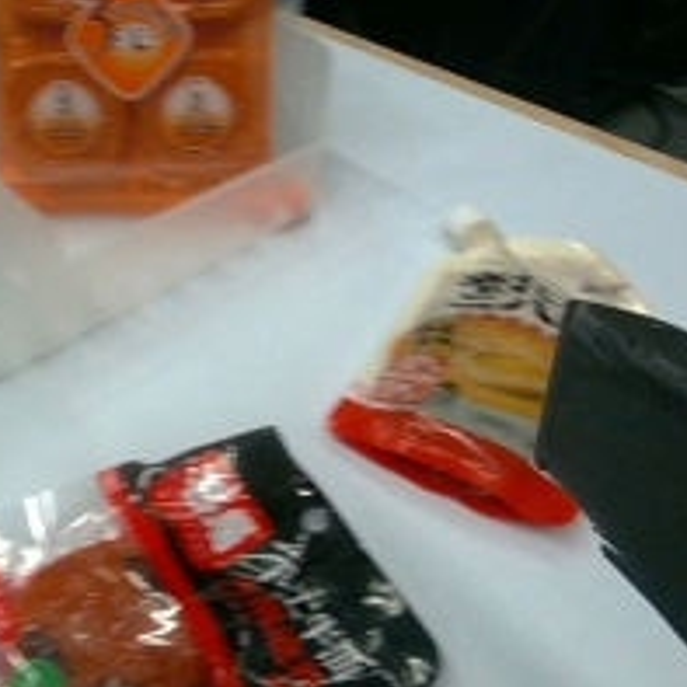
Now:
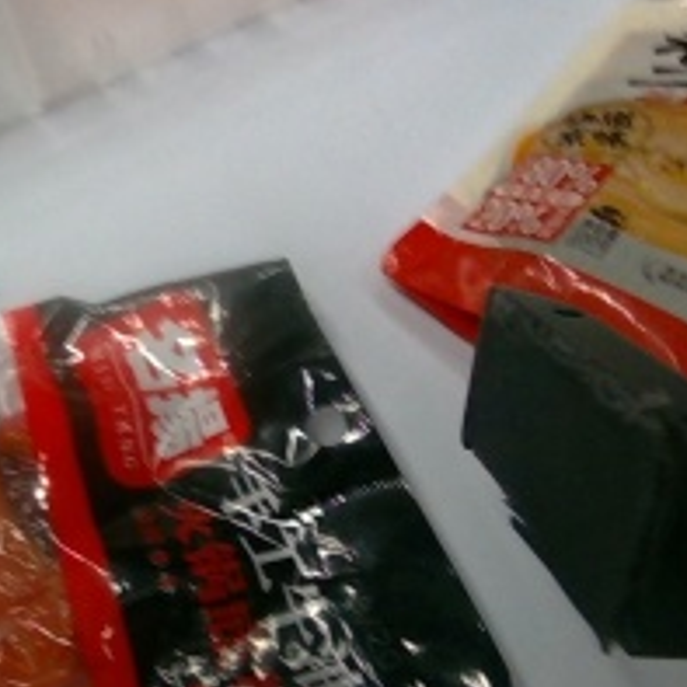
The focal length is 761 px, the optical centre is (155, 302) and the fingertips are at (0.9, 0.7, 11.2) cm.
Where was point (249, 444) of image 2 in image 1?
[274, 537]
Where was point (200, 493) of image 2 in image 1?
[249, 568]
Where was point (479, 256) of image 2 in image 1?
[382, 415]
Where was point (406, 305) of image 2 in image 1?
[343, 449]
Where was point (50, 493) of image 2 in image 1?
[163, 577]
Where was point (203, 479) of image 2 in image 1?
[248, 560]
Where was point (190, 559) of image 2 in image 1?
[250, 605]
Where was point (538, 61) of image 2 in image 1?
[396, 291]
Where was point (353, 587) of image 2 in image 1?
[347, 611]
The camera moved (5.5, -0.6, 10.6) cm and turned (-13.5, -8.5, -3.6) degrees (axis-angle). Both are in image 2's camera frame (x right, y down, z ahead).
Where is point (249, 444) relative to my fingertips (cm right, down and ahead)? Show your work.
Same point in image 1: (274, 537)
Lens distortion: small
Corrected for the turn = (274, 537) rotated by (13.5, 8.5, 3.6) degrees = (376, 365)
Disparity in x = 376 - 249 = 127 px
Pixels from centre = 376 - 155 = 221 px
Depth = (focal length * move right - pixels from centre * move ahead) / disparity = (761 * 5.5 - 221 * 10.6) / 127 = (4185.5 - 2342.6) / 127 = 1842.9 / 127 = 14.5 cm
Right of the camera = (x - centre x) * depth / focal length = (249 - 155) * 14.5 / 761 = 1.8 cm
Down from the camera = (y - centre y) * depth / focal length = (444 - 302) * 14.5 / 761 = 2.7 cm
From the fingertips = (right, down, depth) - fingertips = (1.8, 2.7, 14.5) - (0.9, 0.7, 11.2) = (0.9, 2.0, 3.3) cm
Would closing now pinch that exact spot? no
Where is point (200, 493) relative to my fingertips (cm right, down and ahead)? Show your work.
Same point in image 1: (249, 568)
Lens distortion: small
Corrected for the turn = (249, 568) rotated by (13.5, 8.5, 3.6) degrees = (348, 392)
Disparity in x = 348 - 200 = 148 px
Pixels from centre = 348 - 155 = 193 px
Depth = (focal length * move right - pixels from centre * move ahead) / disparity = (761 * 5.5 - 193 * 10.6) / 148 = (4185.5 - 2045.8) / 148 = 2139.7 / 148 = 14.5 cm
Right of the camera = (x - centre x) * depth / focal length = (200 - 155) * 14.5 / 761 = 0.9 cm
Down from the camera = (y - centre y) * depth / focal length = (493 - 302) * 14.5 / 761 = 3.6 cm
From the fingertips = (right, down, depth) - fingertips = (0.9, 3.6, 14.5) - (0.9, 0.7, 11.2) = (0.0, 2.9, 3.3) cm
Would closing now pinch that exact spot? no
